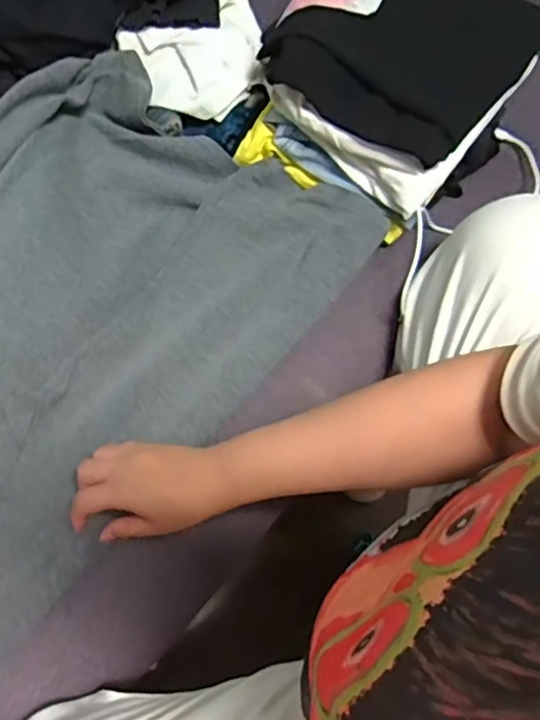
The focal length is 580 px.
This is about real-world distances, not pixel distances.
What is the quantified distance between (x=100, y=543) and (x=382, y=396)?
11.21 inches

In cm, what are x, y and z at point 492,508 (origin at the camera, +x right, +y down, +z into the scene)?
(11.6, 8.6, 33.8)

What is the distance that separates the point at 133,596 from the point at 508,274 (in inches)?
17.72

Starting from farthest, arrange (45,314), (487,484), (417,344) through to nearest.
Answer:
(417,344), (45,314), (487,484)

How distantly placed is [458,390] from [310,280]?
0.279 metres

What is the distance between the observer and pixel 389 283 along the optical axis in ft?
2.363

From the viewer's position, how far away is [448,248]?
631 millimetres

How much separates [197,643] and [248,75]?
0.844 metres

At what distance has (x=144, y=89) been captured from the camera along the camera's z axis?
2.359 feet

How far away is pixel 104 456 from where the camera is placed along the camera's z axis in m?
0.512

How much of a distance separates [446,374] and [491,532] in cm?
15.8

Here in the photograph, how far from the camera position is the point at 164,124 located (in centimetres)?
73.5

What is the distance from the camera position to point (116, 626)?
489mm

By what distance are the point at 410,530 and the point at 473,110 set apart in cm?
46.3

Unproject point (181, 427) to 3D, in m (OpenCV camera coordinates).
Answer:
(-0.096, 0.074, 0.584)

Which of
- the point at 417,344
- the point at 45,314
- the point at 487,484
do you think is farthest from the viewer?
the point at 417,344

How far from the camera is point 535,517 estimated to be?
0.305 metres

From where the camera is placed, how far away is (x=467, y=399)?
43.7 cm

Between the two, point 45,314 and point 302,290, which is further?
point 302,290

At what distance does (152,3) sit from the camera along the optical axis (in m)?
0.741

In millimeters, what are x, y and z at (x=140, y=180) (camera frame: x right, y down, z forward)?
(-164, -206, 710)

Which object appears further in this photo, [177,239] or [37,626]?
[177,239]

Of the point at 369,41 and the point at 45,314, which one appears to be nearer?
the point at 45,314
